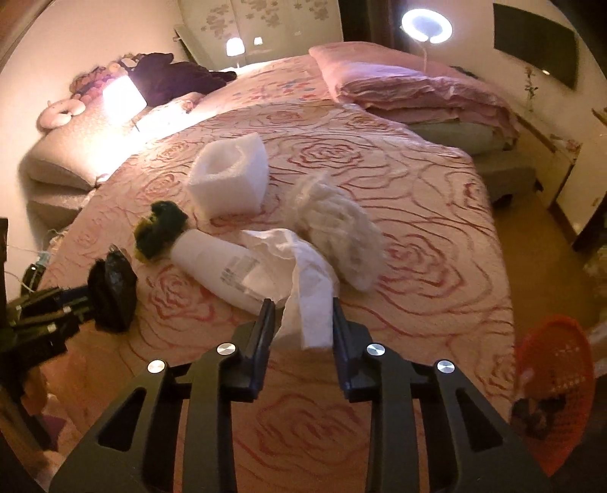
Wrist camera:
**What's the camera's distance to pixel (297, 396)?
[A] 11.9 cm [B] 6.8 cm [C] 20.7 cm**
[A]

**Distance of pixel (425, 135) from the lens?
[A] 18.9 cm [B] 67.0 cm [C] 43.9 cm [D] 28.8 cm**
[B]

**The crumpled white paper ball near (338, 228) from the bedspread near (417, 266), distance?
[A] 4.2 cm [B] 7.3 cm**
[B]

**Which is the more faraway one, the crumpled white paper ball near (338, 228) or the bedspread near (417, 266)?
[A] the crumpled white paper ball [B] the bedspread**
[B]

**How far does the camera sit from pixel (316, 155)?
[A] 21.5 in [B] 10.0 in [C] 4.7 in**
[B]

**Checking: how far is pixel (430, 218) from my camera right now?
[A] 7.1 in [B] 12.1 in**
[A]

